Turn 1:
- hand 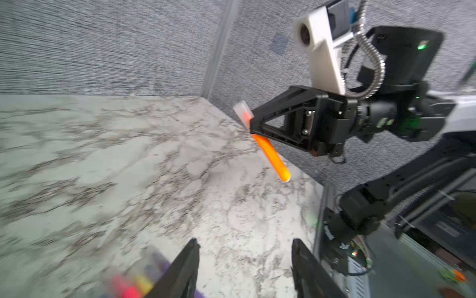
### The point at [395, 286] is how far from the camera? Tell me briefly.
Looks like 0.414 m.

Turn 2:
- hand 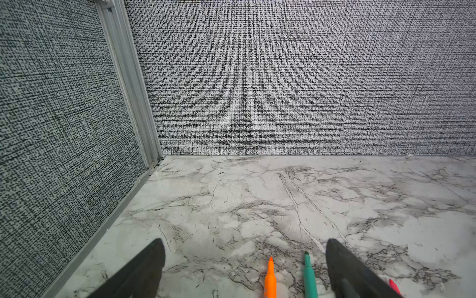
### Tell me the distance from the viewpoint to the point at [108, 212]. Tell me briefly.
It's about 0.388 m away.

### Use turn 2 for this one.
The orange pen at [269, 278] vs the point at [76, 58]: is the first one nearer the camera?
Yes

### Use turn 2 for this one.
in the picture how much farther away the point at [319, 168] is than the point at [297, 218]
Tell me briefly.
by 0.139 m

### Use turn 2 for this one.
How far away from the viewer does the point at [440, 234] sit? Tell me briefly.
That's 0.286 m.

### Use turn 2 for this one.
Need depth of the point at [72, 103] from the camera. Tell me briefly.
The depth is 0.308 m.

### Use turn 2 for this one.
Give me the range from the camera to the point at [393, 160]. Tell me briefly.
0.488 m from the camera.

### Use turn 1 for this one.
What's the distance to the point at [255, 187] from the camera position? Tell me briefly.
0.474 m, roughly.

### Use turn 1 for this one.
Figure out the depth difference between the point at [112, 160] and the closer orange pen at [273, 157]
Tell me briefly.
Looks like 0.126 m.

